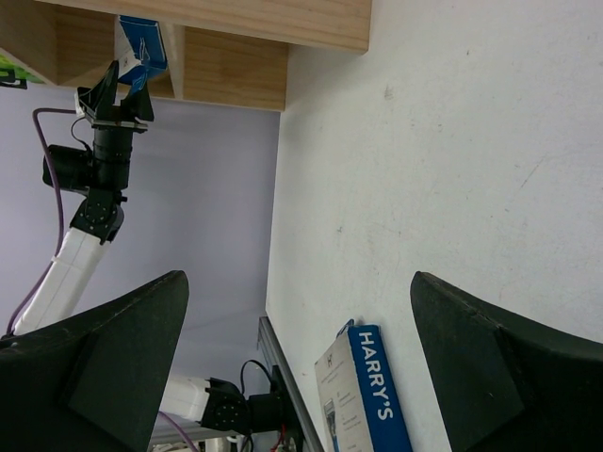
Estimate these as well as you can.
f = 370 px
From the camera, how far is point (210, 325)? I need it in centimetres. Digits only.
90
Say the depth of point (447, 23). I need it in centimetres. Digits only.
27
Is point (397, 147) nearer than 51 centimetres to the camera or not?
yes
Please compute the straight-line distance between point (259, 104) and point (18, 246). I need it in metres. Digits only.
0.57
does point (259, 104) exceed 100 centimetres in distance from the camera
no
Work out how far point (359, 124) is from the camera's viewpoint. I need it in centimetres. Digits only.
41
